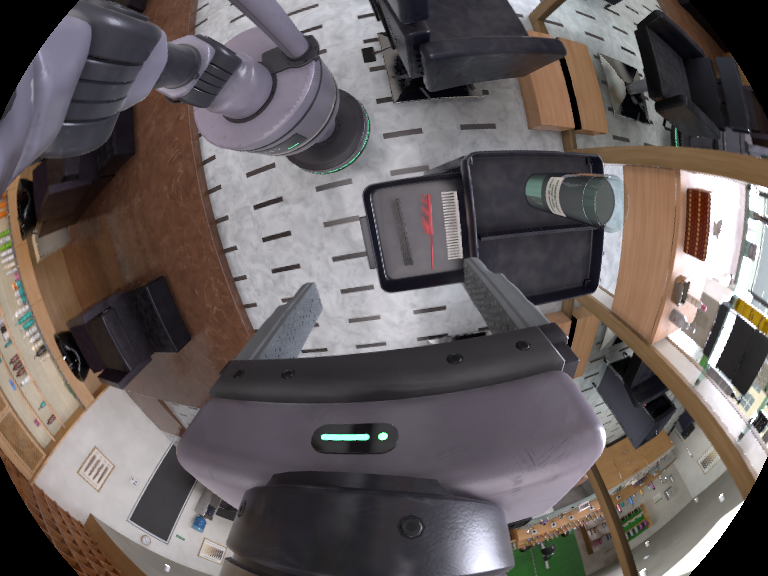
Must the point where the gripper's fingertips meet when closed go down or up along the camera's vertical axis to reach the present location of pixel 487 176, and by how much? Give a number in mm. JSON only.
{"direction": "up", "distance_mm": 235}

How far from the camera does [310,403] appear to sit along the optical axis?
0.203 feet

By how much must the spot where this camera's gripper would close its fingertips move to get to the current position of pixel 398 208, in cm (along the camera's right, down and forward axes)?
(3.4, -20.8, 45.9)

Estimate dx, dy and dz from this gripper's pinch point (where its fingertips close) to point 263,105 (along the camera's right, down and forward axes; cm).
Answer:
(-26.5, -39.3, 21.7)

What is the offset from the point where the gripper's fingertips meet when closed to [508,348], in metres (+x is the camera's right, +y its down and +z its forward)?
(0.031, 0.019, -0.121)

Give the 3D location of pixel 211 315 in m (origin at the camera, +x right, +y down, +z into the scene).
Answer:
(-1.286, 0.205, 1.574)

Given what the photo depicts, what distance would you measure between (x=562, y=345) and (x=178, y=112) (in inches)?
81.55

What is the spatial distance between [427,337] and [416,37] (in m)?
1.576

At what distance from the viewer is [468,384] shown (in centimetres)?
5.6

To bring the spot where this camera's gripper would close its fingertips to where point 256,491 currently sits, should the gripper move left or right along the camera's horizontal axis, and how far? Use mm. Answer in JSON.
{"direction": "left", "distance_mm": 28}

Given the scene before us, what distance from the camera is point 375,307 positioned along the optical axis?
1.568 metres

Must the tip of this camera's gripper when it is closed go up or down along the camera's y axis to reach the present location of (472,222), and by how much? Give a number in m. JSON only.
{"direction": "up", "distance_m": 0.130}

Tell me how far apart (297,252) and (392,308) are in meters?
0.676

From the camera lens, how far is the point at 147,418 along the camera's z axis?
269.8 cm

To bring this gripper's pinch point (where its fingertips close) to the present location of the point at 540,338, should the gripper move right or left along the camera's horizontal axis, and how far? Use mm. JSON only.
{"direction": "right", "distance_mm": 42}

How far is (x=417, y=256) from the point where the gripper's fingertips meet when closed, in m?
0.528

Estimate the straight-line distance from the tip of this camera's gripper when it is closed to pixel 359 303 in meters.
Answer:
1.389

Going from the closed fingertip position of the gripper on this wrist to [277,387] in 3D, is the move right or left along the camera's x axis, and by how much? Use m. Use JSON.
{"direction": "left", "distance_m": 0.036}

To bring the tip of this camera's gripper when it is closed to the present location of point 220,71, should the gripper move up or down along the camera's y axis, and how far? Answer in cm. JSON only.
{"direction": "up", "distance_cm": 34.8}

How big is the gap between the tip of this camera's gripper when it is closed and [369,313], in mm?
1414
